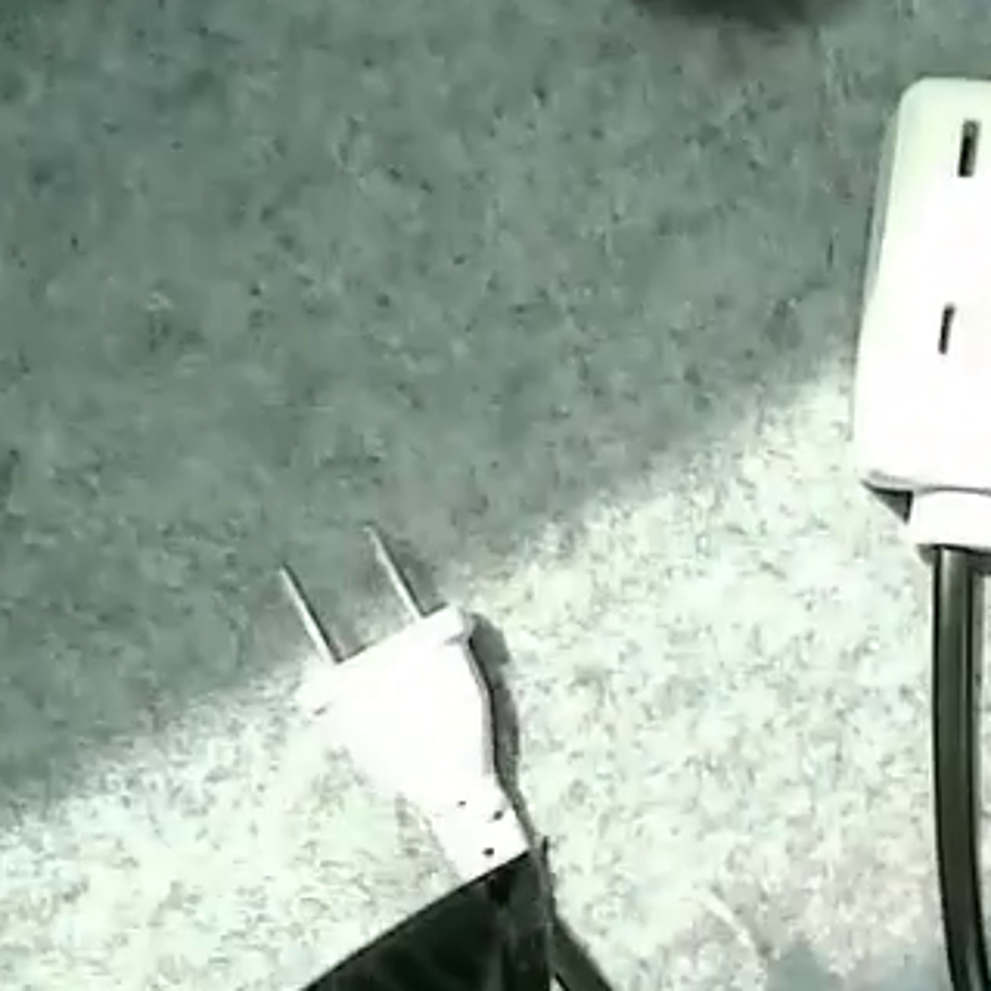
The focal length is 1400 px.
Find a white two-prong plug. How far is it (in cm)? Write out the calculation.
Pixel: (405, 706)
Endpoints: (329, 728), (485, 688)
Size in pixels = √((485 − 329)² + (728 − 688)²) = 161 px
Physical size ≈ 2.1 cm
Distance from the camera = focal length × physical size ÷ size in pixels = 1400 × 2.1 ÷ 161 = 18.3 cm
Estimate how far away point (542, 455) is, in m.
0.19
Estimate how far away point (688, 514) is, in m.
0.19
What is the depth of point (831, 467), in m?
0.19
